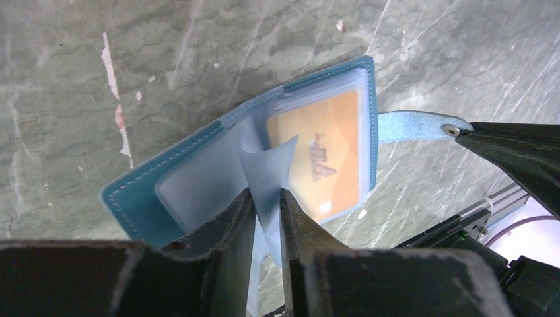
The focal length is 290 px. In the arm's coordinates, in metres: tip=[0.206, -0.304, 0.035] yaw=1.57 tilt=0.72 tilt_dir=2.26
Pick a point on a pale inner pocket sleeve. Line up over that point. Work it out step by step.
Pale inner pocket sleeve: at (271, 165)
Spot straight below the gripper: (267, 193)
Error right in the image ~ 0.001 m
Error up in the image ~ 0.018 m
Image right, in the arm's axes = (cos(yaw), sin(yaw)) = (cos(1.57), sin(1.57)) = (0.001, 1.000)
Image up, in the arm's axes = (-sin(yaw), cos(yaw)) = (-1.000, 0.001)
Move = error right * image right + error up * image up = 0.001 * (0.001, 1.000) + 0.018 * (-1.000, 0.001) = (-0.018, 0.001) m
Goal = tip + move = (0.206, -0.304) + (-0.018, 0.001) = (0.188, -0.303) m
Length of the move = sqrt((-0.018)**2 + 0.001**2) = 0.018 m
Lined up to begin with (within 0.02 m)? 0.018 < 0.02, so yes
